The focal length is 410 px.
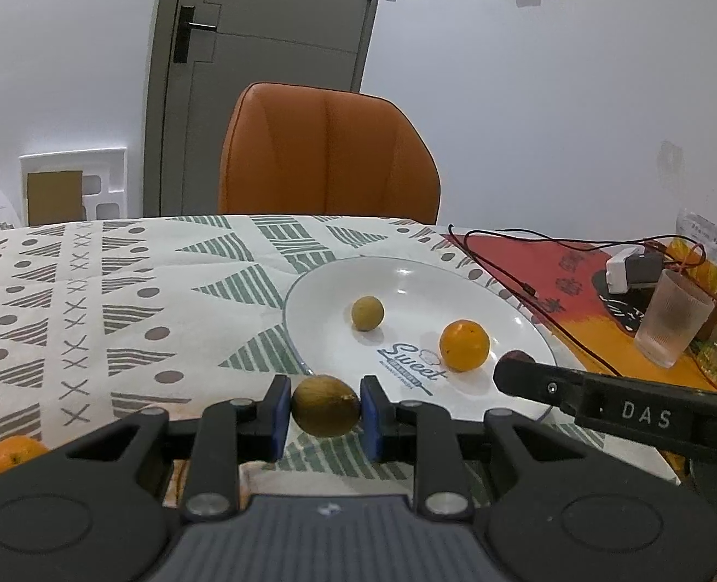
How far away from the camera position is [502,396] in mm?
278

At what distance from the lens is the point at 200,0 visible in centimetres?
113.9

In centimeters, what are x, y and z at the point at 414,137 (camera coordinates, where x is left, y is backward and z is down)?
(-12.0, -80.9, -32.1)

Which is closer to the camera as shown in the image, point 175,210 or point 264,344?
point 264,344

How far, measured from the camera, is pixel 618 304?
0.523 metres

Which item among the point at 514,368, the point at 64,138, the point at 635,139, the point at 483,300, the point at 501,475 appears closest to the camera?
the point at 501,475

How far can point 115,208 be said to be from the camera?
1.381 meters

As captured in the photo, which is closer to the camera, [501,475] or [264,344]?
[501,475]

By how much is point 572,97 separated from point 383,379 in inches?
35.12

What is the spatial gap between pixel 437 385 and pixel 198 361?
16.6 cm

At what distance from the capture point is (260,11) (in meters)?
1.266

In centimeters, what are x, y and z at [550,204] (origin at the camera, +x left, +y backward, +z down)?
(-48.1, -91.8, -21.1)

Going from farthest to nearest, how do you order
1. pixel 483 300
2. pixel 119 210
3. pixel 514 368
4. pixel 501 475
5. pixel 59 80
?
pixel 119 210, pixel 59 80, pixel 483 300, pixel 514 368, pixel 501 475

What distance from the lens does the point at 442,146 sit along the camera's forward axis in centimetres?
124.5

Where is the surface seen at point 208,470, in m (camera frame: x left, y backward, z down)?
(0.028, -0.068, 0.034)

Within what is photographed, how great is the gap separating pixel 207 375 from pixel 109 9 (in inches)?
60.25

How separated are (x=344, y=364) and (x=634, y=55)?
0.898m

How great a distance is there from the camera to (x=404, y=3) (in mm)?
1275

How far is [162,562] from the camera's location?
42mm

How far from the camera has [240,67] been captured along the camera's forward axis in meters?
1.360

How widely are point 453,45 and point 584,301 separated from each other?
1.004 meters

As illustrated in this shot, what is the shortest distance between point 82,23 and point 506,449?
167.8cm

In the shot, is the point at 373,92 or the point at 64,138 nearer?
the point at 64,138
